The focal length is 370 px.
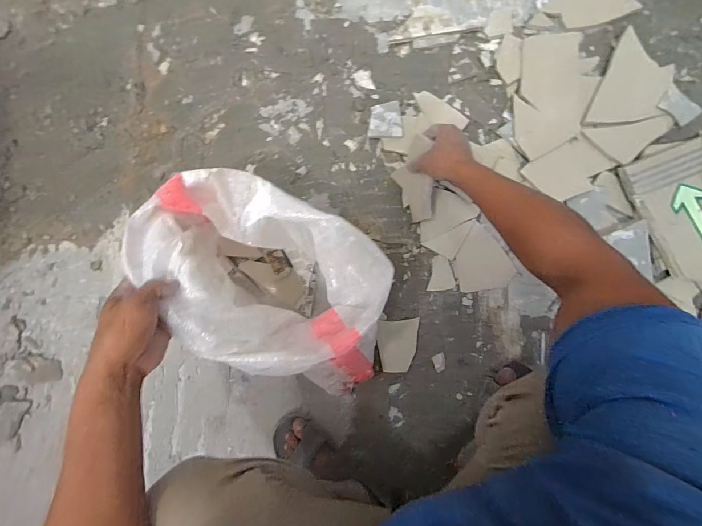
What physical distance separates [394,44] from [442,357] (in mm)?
636

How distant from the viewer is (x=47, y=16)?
862 millimetres

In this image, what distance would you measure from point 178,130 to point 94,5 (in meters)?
0.38

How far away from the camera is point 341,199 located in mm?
746

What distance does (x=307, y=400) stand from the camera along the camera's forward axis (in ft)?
2.35

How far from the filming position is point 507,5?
0.72 metres

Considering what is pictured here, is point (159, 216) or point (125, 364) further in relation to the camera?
point (159, 216)

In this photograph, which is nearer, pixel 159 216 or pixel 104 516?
pixel 104 516

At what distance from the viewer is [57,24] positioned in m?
0.85

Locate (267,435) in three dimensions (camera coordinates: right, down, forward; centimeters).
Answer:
(-16.4, 34.0, 71.9)

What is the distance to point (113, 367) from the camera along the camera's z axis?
1.155 feet

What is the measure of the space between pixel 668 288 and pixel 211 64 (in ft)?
3.26

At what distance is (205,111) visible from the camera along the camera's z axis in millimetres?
798

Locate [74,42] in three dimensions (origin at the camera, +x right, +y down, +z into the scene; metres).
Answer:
(-0.638, -0.510, 0.838)

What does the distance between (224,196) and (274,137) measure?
1.097ft

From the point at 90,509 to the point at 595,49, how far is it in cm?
100.8

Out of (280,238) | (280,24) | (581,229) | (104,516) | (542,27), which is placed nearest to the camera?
(104,516)

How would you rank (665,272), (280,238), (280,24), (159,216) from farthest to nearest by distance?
(280,24) > (665,272) > (280,238) > (159,216)

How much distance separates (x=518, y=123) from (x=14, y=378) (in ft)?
3.85

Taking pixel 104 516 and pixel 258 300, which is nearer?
pixel 104 516

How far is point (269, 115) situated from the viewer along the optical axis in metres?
0.78

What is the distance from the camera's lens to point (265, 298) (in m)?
0.74

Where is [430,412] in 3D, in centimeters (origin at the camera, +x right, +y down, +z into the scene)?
(15.1, 28.6, 70.0)
